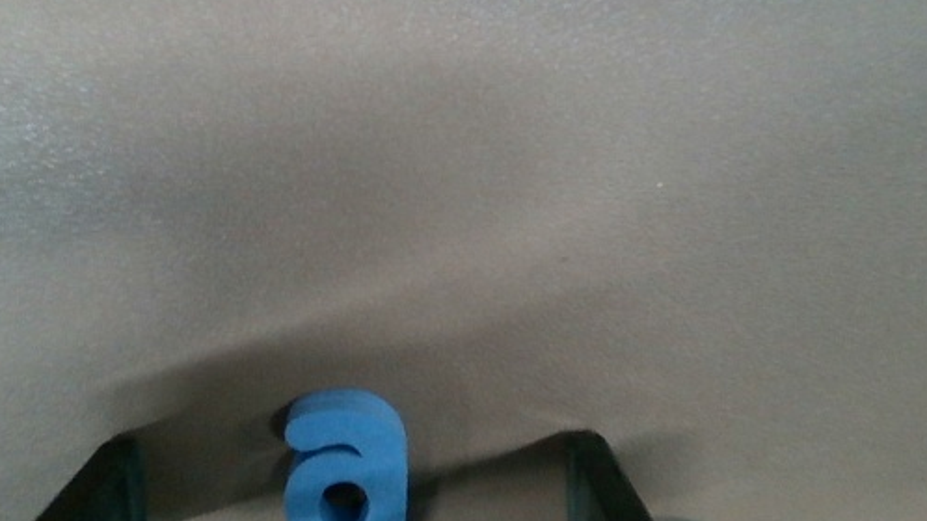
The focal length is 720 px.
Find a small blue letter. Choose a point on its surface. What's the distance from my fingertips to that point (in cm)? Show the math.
Where the fingertips would meet: at (357, 447), depth ~ 16.4 cm
Small blue letter: at (349, 479), depth ~ 13.7 cm
Ahead = object depth - fingertip depth = 13.7 - 16.4 = -2.7 cm
Right of the fingertips ~ 0.0 cm
Down from the fingertips ~ -0.4 cm
Straight-line distance = sqrt(ahead**2 + right**2 + down**2) = sqrt((-2.7)**2 + 0.0**2 + (-0.4)**2) = 2.7 cm
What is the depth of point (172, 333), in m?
0.14
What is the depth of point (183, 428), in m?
0.14
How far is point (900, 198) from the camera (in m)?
0.13
